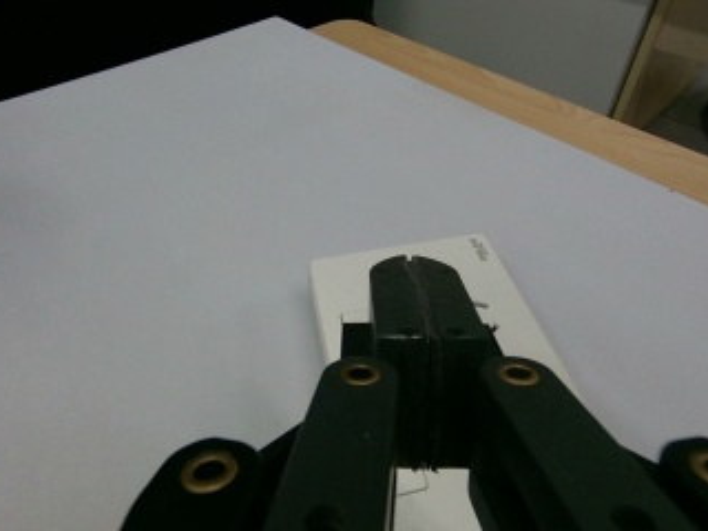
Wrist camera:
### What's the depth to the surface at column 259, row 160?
32 centimeters.

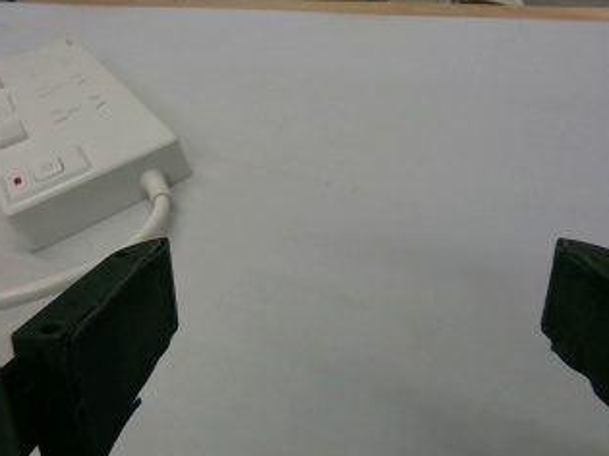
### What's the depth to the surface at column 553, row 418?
12 centimeters.

